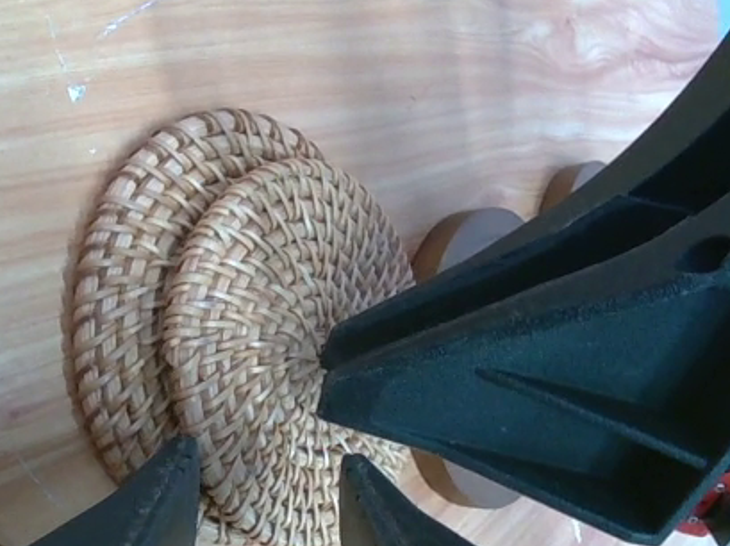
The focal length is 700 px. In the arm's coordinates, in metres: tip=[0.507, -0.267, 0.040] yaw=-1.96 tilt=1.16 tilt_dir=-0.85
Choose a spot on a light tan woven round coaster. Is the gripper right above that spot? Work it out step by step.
Light tan woven round coaster: at (293, 250)
Going straight down, the gripper lands at: (236, 457)
Offset right in the image ~ 0.014 m
Offset up in the image ~ 0.049 m
Image right, in the arm's axes = (cos(yaw), sin(yaw)) = (cos(-1.96), sin(-1.96)) = (-0.379, -0.925)
Image up, in the arm's axes = (-sin(yaw), cos(yaw)) = (0.925, -0.379)
Move = offset right * image right + offset up * image up = 0.014 * (-0.379, -0.925) + 0.049 * (0.925, -0.379) = (0.040, -0.032) m
Goal = tip + move = (0.507, -0.267) + (0.040, -0.032) = (0.547, -0.299) m
Length of the move = sqrt(0.040**2 + (-0.032)**2) = 0.051 m
Lined up (within 0.02 m)? 0.051 >= 0.02, so no
